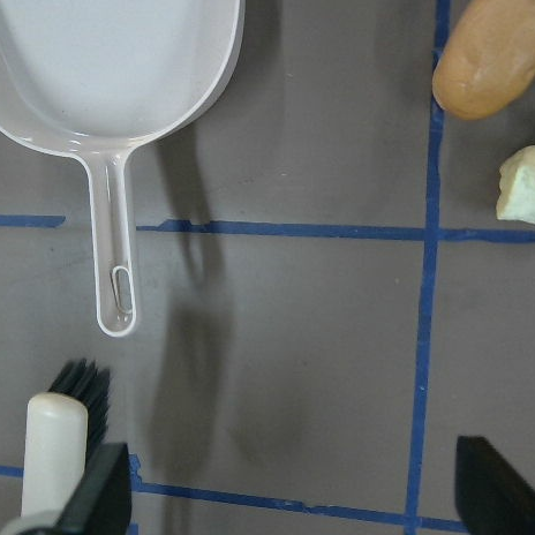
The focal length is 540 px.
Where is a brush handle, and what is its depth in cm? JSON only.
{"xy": [55, 416], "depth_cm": 34.3}
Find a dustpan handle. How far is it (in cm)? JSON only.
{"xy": [112, 215], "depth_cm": 37.5}
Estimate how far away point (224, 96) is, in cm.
42.0
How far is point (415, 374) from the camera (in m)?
0.43
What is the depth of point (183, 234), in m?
0.44
